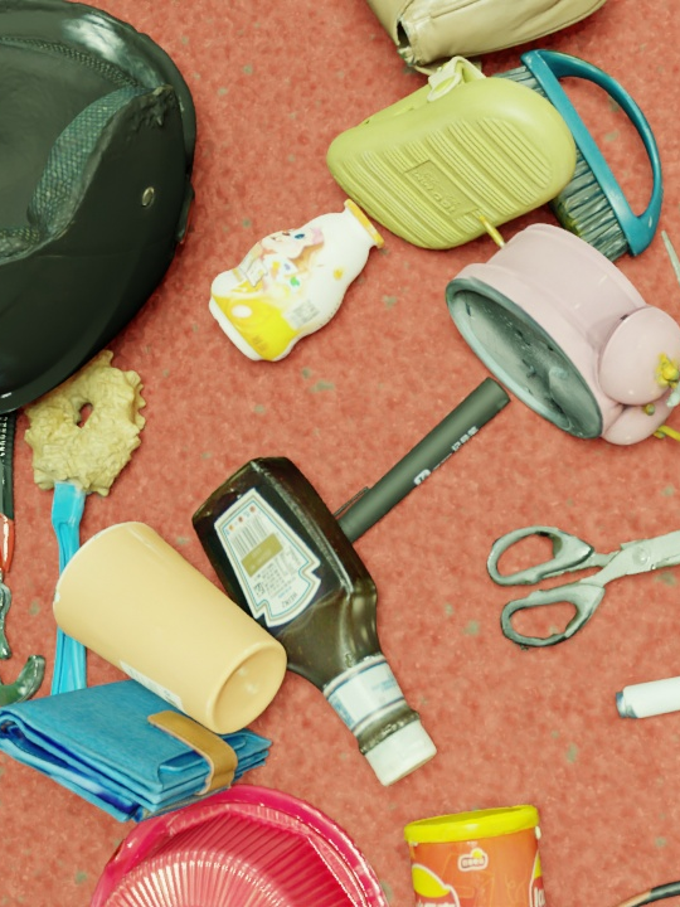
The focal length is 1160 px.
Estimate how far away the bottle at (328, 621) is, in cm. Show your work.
Edges: (225, 480), (424, 764)
True span parallel to the image plane: about 19.8 cm
Span in the image = sqrt((424 - 225)^2 + (764 - 480)^2) = 347 px
Depth = focal length * true span / span in the image = 1160 * 19.8 / 347 = 66.2 cm
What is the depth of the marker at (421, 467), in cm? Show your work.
Edges: (342, 530), (502, 387)
True span parallel to the image plane: about 12.7 cm
Span in the image = sqrt((502 - 342)^2 + (530 - 387)^2) = 215 px
Depth = focal length * true span / span in the image = 1160 * 12.7 / 215 = 68.5 cm
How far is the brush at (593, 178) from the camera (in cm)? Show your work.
Edges: (549, 50), (636, 255)
True span parallel to the image plane: about 13.0 cm
Span in the image = sqrt((636 - 549)^2 + (255 - 50)^2) = 223 px
Depth = focal length * true span / span in the image = 1160 * 13.0 / 223 = 67.6 cm
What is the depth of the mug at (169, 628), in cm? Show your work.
Edges: (74, 553), (272, 701)
True span parallel to the image plane: about 14.0 cm
Span in the image = sqrt((272 - 74)^2 + (701 - 553)^2) = 247 px
Depth = focal length * true span / span in the image = 1160 * 14.0 / 247 = 65.7 cm
